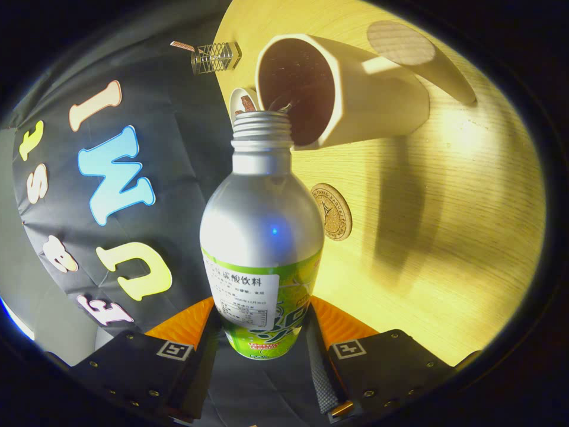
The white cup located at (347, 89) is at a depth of 6.5 cm.
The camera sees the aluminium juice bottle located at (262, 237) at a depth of 7.5 cm.
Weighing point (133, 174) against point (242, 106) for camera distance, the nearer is point (242, 106).
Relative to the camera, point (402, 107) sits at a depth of 8.8 cm.
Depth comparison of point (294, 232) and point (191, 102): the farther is point (191, 102).
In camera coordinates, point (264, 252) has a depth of 7.5 cm.
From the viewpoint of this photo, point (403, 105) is 8.8 cm away.
